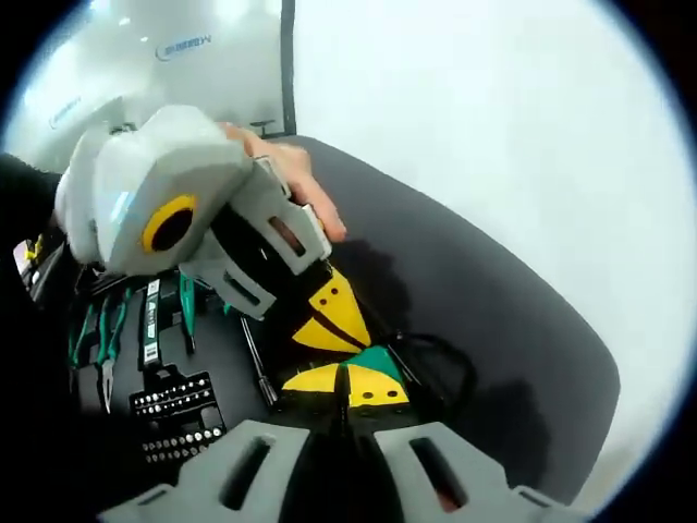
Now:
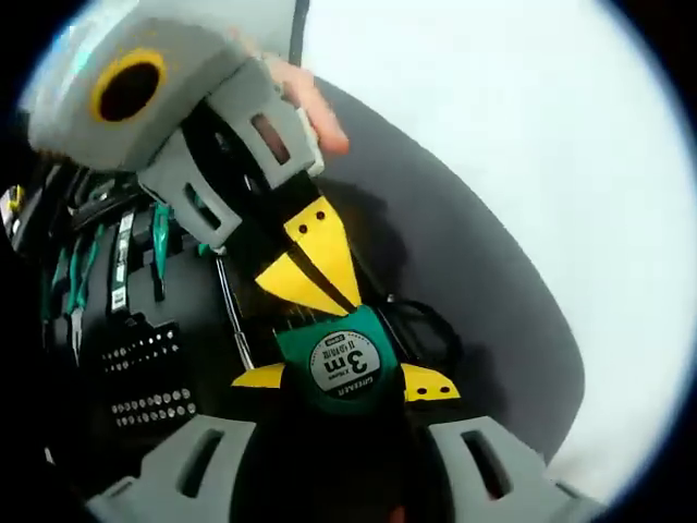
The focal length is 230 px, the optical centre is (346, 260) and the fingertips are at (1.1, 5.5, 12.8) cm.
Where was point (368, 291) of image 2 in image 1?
[377, 333]
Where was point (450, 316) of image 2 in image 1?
[463, 344]
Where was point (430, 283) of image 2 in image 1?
[439, 316]
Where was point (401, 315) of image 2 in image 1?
[412, 349]
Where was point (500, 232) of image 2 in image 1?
[508, 259]
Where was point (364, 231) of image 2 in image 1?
[371, 280]
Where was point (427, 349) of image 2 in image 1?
[443, 377]
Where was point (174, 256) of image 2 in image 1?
[202, 316]
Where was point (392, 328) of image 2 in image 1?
[402, 360]
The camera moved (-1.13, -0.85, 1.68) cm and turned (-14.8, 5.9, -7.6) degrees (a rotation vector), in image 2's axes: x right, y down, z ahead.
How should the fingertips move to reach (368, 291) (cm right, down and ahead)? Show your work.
Match in image 1: (377, 333)
Lens distortion: too large to triangulate
Depth by eye ≈ 15.2 cm
Right of the camera = (x − centre x) × depth / focal length = (368 − 346) × 15.2 / 230 = 1.5 cm
Down from the camera = (y − centre y) × depth / focal length = (291 − 260) × 15.2 / 230 = 2.0 cm
Offset = (right, down, depth) − fingertips = (1.5, 2.0, 15.2) − (1.1, 5.5, 12.8) = (0.4, -3.5, 2.4) cm
Would closing now pinch that exact spot? no
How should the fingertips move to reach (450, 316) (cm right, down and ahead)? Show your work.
Match in image 1: (463, 344)
Lens distortion: too large to triangulate
Depth by eye ≈ 16.3 cm
Right of the camera ≈ 8.1 cm
Down from the camera ≈ 4.4 cm
Offset = (right, down, depth) − fingertips = (8.1, 4.4, 16.3) − (1.1, 5.5, 12.8) = (7.0, -1.1, 3.5) cm
Would closing now pinch that exact spot? no
